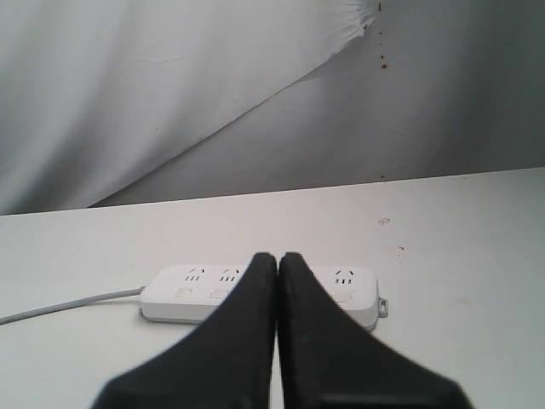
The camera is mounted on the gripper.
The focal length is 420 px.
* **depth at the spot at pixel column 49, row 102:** 945 millimetres.
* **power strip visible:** Yes.
